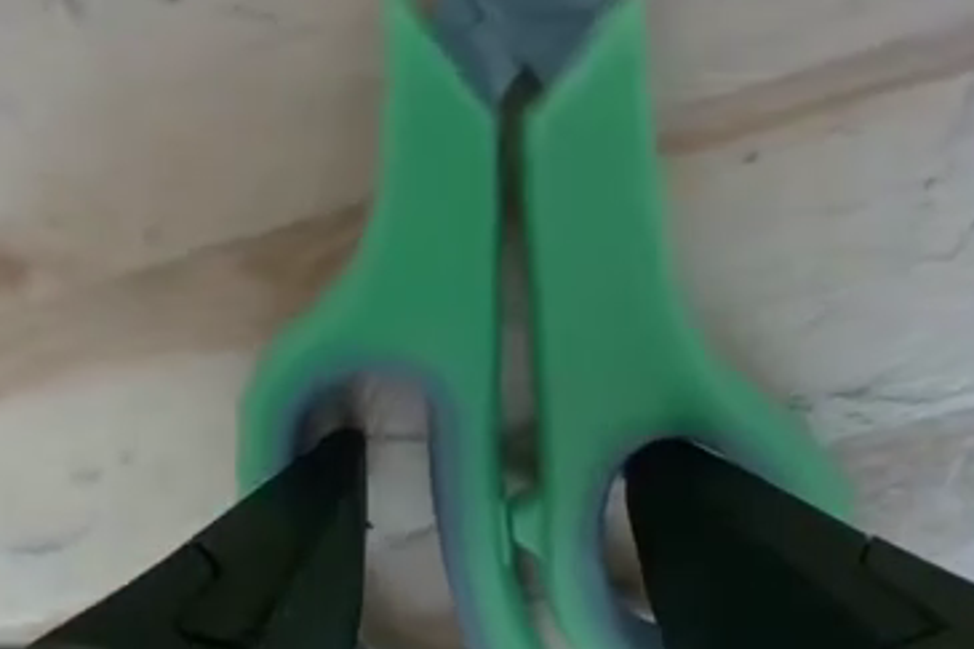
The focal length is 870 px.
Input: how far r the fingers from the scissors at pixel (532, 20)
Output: Approx. 5 cm.
